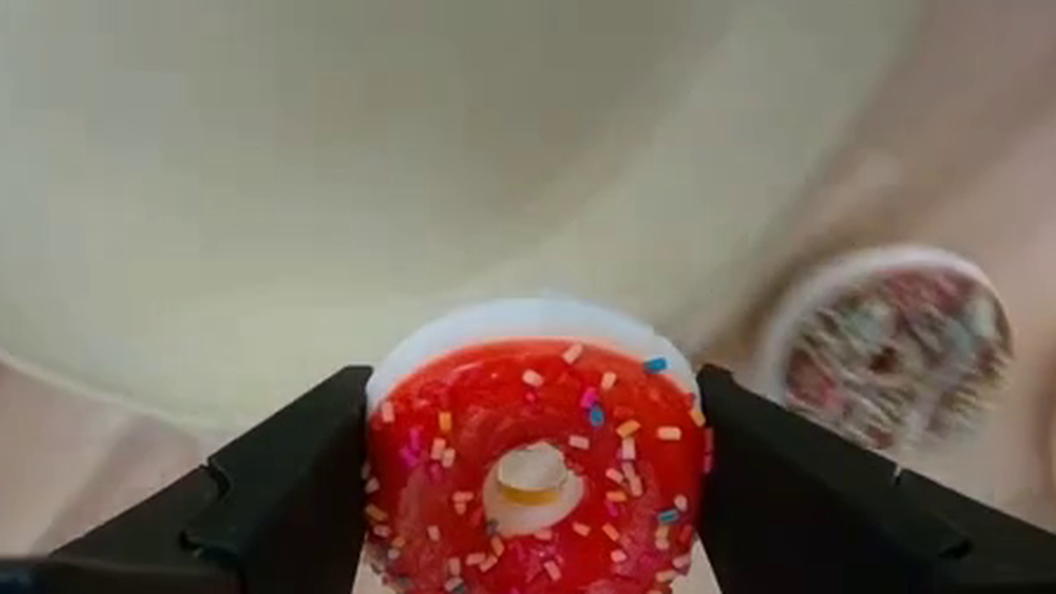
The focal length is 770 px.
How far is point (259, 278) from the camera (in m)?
0.15
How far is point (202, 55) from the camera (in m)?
0.14
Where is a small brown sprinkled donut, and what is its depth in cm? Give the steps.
Pixel: (891, 346)
Edge pixels: (790, 290), (989, 389)
Size in pixels = sqrt((989 - 790)^2 + (389 - 290)^2) = 222 px
True size: about 4.6 cm
Depth = focal length * true size / size in pixels = 770 * 4.6 / 222 = 16.0 cm
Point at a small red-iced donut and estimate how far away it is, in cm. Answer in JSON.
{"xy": [533, 481], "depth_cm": 9.8}
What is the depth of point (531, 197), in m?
0.15
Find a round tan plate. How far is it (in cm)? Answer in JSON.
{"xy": [301, 81], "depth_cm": 14.4}
